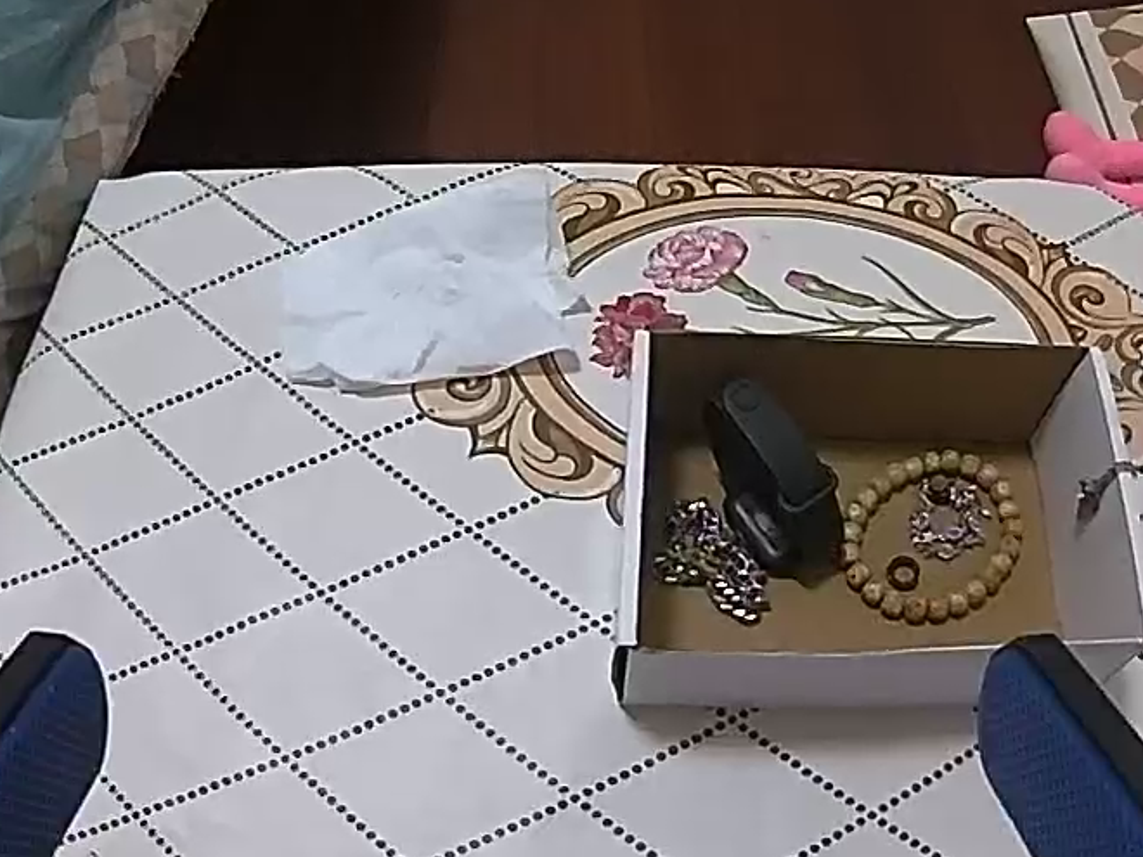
If the image is split into two equal columns numbered 0 and 1 from the right, which holds the black watch, column 0 or column 1?
[a] column 0
[b] column 1
[a]
Seen from in front of a backlit sign showing this photo, does the black watch appear to the left or right of the crumpled white tissue?
[a] right
[b] left
[a]
With x growing to the right, is centre_x minus the white cardboard box at (x=807, y=681)'s x greater than zero?
[a] no
[b] yes
[a]
